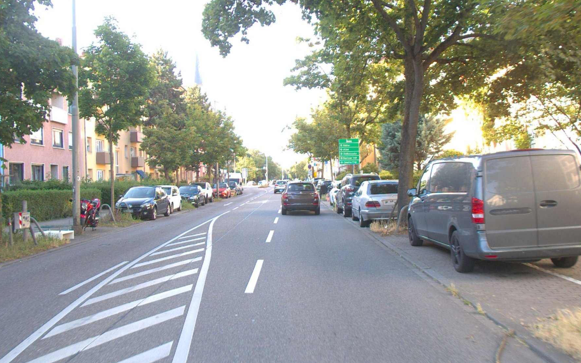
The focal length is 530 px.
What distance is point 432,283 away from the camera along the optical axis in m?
7.82

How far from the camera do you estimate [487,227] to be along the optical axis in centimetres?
778

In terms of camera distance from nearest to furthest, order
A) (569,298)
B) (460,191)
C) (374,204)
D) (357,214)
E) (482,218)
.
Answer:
(569,298), (482,218), (460,191), (374,204), (357,214)

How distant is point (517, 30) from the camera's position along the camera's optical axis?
19.2 ft

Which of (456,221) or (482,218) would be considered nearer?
(482,218)

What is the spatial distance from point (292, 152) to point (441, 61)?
58228 millimetres

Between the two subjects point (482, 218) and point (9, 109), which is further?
point (9, 109)

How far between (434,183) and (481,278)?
263 cm

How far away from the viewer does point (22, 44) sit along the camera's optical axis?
11948mm

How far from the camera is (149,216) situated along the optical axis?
23316mm

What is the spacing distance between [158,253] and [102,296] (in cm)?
442

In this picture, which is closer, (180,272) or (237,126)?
(180,272)

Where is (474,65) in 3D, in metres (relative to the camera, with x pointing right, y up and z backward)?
(5.10, 3.08, -14.64)

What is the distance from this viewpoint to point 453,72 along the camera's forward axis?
634 inches

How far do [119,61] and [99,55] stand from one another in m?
0.98

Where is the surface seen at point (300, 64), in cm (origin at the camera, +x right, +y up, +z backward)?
(50, 537, -2551)

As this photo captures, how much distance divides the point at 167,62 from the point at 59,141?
19.5 metres

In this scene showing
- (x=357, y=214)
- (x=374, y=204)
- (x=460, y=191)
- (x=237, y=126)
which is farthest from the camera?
(x=237, y=126)

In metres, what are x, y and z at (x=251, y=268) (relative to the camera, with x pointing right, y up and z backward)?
(-0.68, -1.45, -9.27)

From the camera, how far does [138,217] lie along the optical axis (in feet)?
74.4

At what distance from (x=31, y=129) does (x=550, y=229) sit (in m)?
11.6

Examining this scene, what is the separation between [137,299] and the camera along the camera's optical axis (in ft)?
22.8

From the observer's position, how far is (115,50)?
2085 cm
